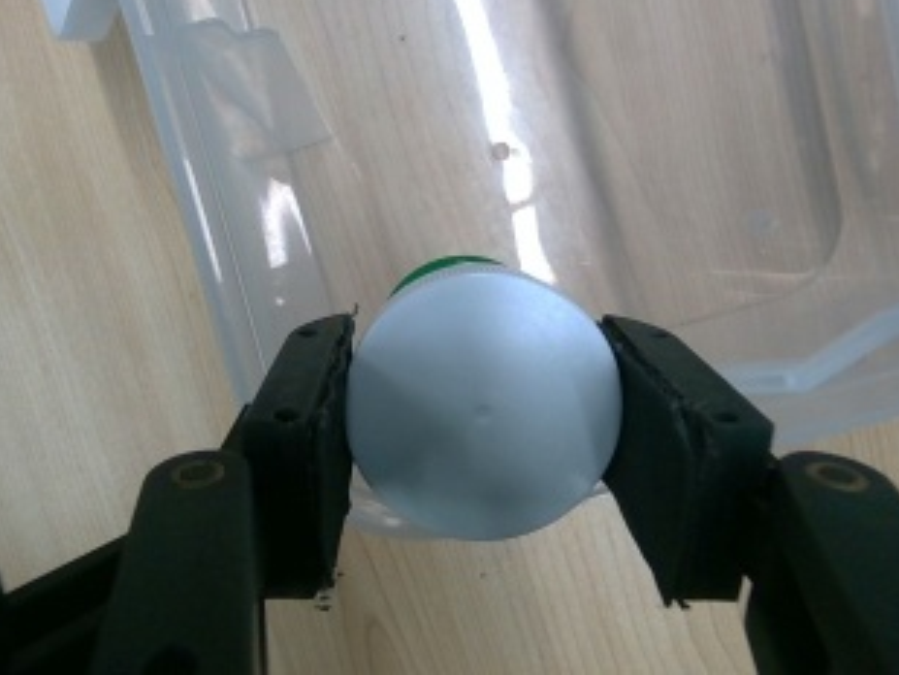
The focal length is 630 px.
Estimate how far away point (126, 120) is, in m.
0.209
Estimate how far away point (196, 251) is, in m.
0.213
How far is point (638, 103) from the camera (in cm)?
21.1
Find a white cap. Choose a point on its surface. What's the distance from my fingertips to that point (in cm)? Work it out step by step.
Where the fingertips would meet: at (470, 362), depth ≈ 11.2 cm
White cap: at (484, 373), depth ≈ 8.5 cm
Forward = object depth - fingertip depth = 8.5 - 11.2 = -2.7 cm
Right of the fingertips ≈ 0.0 cm
Down from the fingertips ≈ 0.0 cm
Distance = sqrt(forward^2 + right^2 + down^2) = sqrt((-2.7)^2 + 0.0^2 + 0.0^2) = 2.7 cm
